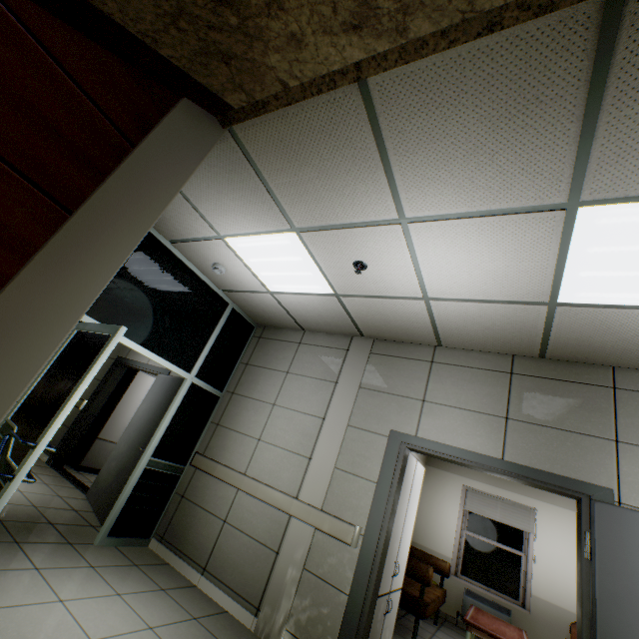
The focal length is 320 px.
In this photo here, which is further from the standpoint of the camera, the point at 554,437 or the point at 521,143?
the point at 554,437

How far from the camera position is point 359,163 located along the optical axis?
210 centimetres

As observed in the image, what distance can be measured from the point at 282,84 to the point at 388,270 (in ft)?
5.54

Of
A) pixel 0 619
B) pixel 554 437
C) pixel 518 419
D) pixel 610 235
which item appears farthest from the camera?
pixel 518 419

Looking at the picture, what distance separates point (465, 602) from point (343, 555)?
4961 mm

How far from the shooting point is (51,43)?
1383mm

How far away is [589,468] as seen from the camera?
2.71 meters

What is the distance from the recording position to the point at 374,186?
2209 millimetres

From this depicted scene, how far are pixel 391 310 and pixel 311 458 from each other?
6.52 ft

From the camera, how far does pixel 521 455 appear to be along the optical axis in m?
2.96

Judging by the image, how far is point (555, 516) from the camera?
6.28 meters

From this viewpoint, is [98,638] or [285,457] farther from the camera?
[285,457]

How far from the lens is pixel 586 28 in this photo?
125 centimetres

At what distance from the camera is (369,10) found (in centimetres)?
126

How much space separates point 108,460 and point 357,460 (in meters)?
4.07

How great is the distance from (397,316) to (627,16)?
2.64m

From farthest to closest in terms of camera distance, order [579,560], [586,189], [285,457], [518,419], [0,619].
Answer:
[285,457] > [518,419] > [579,560] > [0,619] > [586,189]

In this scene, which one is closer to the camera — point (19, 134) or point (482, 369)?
point (19, 134)

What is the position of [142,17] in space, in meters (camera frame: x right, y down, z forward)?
(-0.76, -1.29, 1.36)

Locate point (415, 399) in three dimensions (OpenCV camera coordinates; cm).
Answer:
(110, 92, 365)

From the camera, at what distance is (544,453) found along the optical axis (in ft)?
9.50

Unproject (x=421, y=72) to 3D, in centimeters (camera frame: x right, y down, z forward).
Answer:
(50, -120, 155)

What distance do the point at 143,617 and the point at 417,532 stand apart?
616 centimetres
